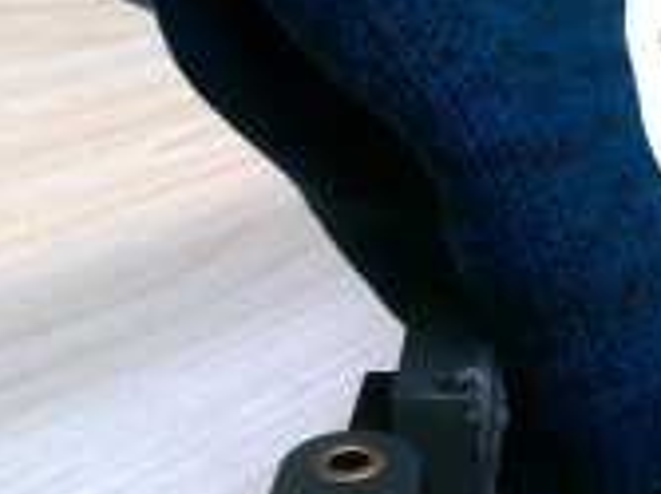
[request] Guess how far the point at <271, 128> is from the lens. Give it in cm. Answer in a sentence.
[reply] From where the picture was taken, the point at <271, 128> is about 9.8 cm away.
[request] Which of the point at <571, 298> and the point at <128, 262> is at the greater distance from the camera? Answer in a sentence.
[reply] Of the point at <571, 298> and the point at <128, 262>, the more distant from the viewpoint is the point at <128, 262>.
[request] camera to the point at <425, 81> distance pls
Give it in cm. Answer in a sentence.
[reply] In this image, the depth of the point at <425, 81> is roughly 7.6 cm.
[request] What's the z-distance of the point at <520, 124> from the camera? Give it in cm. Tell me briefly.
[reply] The point at <520, 124> sits 7.7 cm from the camera.
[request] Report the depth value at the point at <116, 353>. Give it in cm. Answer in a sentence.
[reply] The distance between the lens and the point at <116, 353> is 29.8 cm.
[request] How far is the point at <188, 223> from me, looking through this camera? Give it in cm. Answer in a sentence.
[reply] From the viewpoint of this photo, the point at <188, 223> is 34.0 cm away.
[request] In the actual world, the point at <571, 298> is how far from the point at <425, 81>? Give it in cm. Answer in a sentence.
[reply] Between the point at <571, 298> and the point at <425, 81>, the distance is 2.4 cm.
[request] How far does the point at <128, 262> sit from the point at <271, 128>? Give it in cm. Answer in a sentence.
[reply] The estimated distance from the point at <128, 262> to the point at <271, 128> is 23.3 cm.
